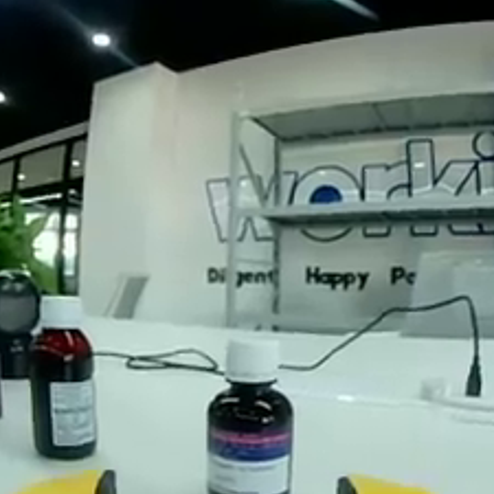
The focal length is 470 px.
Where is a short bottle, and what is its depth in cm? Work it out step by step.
Pixel: (249, 435)
Edge pixels: (207, 429), (293, 429)
Apparent span = 293 - 207 = 86 px
True span ≈ 4.4 cm
Depth = focal length · true span / apparent span = 470 · 4.4 / 86 = 24.0 cm
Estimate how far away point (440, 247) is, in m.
2.501
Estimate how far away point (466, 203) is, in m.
1.980
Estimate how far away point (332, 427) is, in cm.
38.4
